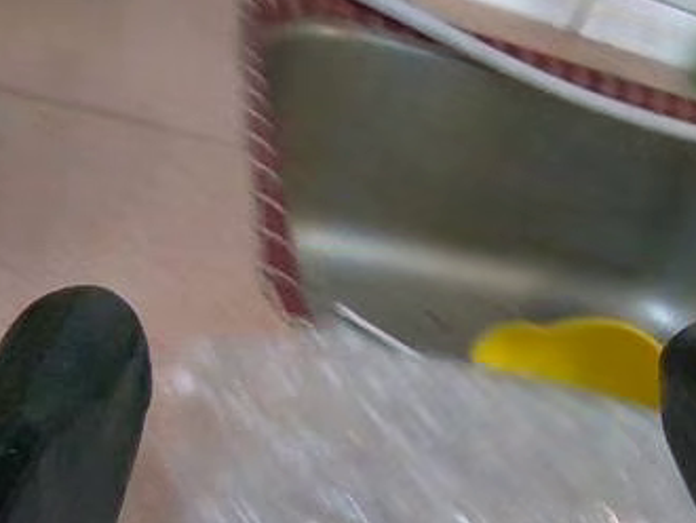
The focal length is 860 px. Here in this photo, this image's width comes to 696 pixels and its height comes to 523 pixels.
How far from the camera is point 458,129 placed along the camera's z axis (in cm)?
50.0

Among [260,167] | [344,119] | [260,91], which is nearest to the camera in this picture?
[260,167]

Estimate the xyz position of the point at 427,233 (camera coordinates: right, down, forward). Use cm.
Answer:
(4.9, -1.7, 53.5)

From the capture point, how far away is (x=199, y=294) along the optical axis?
0.224 metres

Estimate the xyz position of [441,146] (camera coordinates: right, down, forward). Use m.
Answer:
(0.054, -0.066, 0.503)

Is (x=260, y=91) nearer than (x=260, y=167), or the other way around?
(x=260, y=167)

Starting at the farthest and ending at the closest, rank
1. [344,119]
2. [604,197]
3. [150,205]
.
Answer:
[604,197]
[344,119]
[150,205]

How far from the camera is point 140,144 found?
10.77 inches

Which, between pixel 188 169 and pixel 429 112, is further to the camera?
pixel 429 112

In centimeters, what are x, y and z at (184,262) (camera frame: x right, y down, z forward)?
(-4.4, 0.1, 23.3)

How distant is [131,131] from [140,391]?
0.640 ft

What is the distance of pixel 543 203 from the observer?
1.773 feet

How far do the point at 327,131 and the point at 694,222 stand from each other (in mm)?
262

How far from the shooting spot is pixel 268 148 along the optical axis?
11.87 inches

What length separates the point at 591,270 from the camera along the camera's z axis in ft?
1.902

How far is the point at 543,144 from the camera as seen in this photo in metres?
0.515

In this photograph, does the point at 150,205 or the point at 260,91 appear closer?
the point at 150,205

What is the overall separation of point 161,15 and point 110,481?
30.2 cm

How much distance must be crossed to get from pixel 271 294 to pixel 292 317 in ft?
0.034

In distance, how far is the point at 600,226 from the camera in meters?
0.559

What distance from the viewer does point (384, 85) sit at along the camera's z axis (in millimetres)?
473

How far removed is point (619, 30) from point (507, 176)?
0.147 m

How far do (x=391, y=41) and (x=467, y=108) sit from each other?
6.1 cm
